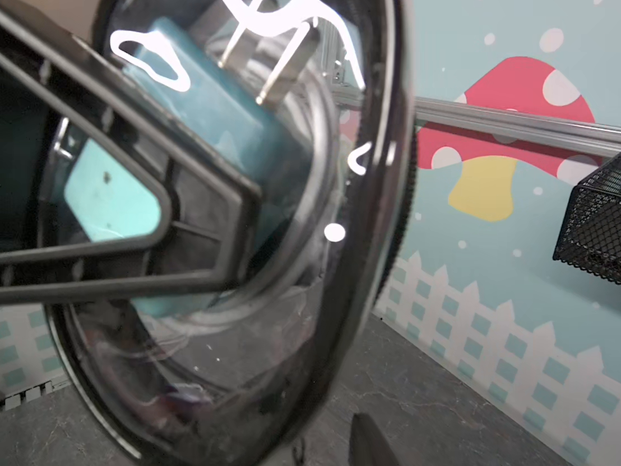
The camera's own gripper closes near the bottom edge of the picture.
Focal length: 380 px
**Question:** If the gripper moves 2.8 centimeters in the direction it points, is it still short of the black-rimmed oval pouch, or not? (yes/no)
**Answer:** no

**Question:** Move the jaws to point at the black-rimmed oval pouch: how far each way? A rough figure will do.
**Answer:** left: 0 centimeters, up: 9 centimeters

